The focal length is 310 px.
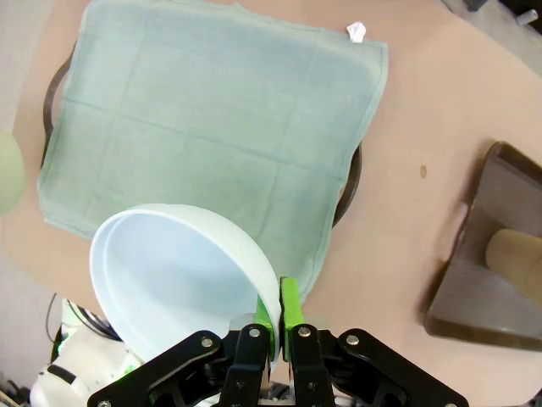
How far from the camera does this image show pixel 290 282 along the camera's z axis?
13.3 cm

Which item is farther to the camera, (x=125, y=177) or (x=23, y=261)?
(x=23, y=261)

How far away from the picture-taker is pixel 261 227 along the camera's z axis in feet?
1.20

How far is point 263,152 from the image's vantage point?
35.0 cm

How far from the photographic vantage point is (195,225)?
11.2 cm

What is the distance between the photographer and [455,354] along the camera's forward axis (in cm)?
40.4

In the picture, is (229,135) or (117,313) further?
(229,135)

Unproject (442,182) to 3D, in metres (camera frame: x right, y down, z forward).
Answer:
(0.222, -0.035, 0.358)

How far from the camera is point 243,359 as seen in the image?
88mm

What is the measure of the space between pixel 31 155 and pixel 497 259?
692 millimetres

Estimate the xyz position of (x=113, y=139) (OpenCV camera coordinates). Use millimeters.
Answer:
(-203, -90, 352)

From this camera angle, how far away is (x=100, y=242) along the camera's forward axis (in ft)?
0.44

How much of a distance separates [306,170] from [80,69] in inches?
13.13

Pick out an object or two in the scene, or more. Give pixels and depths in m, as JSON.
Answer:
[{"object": "dark tray", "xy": [352, 183], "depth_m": 0.324}, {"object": "bowl", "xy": [174, 281], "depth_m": 0.159}, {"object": "mat", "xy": [212, 119], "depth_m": 0.346}]

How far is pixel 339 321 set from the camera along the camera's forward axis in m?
0.39

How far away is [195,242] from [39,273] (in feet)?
1.44

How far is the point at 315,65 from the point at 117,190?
287 mm

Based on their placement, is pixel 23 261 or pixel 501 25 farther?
pixel 501 25
